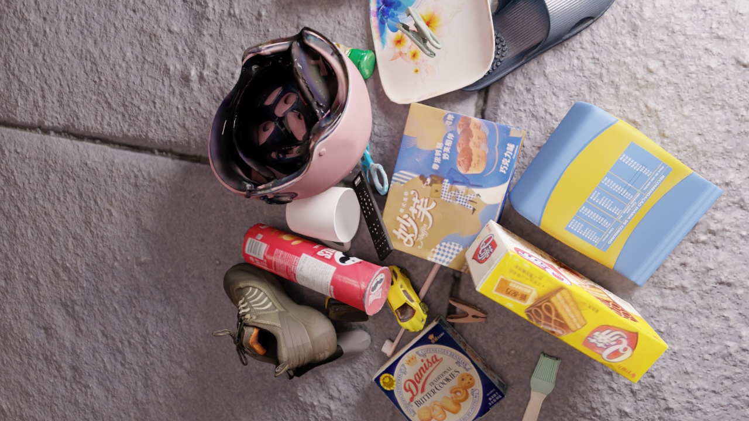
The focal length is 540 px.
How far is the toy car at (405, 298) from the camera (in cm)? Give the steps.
Edges: (388, 267), (423, 327)
Real span ≈ 10.3 cm
Apparent span = √((423 - 388)² + (327 - 267)²) = 69 px
Depth = focal length × real span / apparent span = 540 × 10.3 / 69 = 80.6 cm
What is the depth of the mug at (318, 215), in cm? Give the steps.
Edges: (285, 219), (360, 219)
Real span ≈ 11.3 cm
Apparent span = 360 - 285 = 75 px
Depth = focal length × real span / apparent span = 540 × 11.3 / 75 = 81.4 cm
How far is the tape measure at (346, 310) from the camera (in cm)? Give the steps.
Edges: (325, 301), (368, 319)
Real span ≈ 7.2 cm
Apparent span = √((368 - 325)² + (319 - 301)²) = 47 px
Depth = focal length × real span / apparent span = 540 × 7.2 / 47 = 82.7 cm
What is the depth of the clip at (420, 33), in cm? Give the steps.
Edges: (404, 12), (442, 46)
Real span ≈ 6.7 cm
Apparent span = √((442 - 404)² + (46 - 12)²) = 51 px
Depth = focal length × real span / apparent span = 540 × 6.7 / 51 = 70.9 cm
